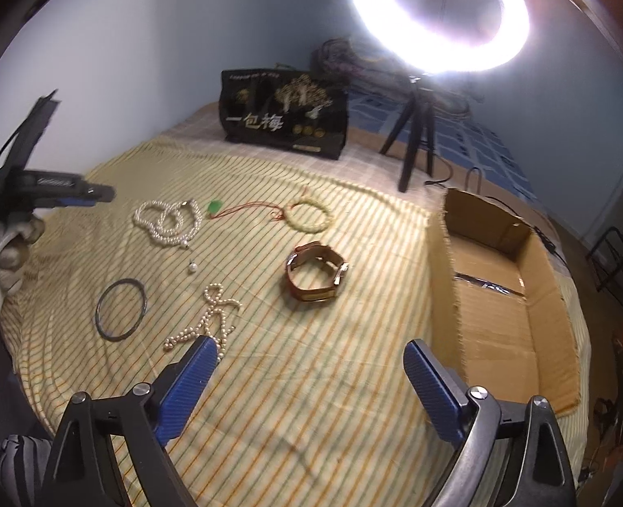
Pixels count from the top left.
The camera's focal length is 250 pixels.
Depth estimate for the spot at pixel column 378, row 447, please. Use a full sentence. The estimated depth of the spot at pixel column 378, row 447 from the camera is 14.2 centimetres.
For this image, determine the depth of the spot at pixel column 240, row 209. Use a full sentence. From the viewpoint of this photo, the spot at pixel column 240, row 209 is 30.3 centimetres away.
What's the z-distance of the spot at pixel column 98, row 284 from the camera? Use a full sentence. The spot at pixel column 98, row 284 lies at roughly 20.7 centimetres from the camera.
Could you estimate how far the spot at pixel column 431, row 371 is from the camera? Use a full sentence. The spot at pixel column 431, row 371 sits 8.1 centimetres from the camera.
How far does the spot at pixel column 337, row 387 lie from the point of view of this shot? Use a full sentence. The depth of the spot at pixel column 337, row 387 is 17.4 centimetres.
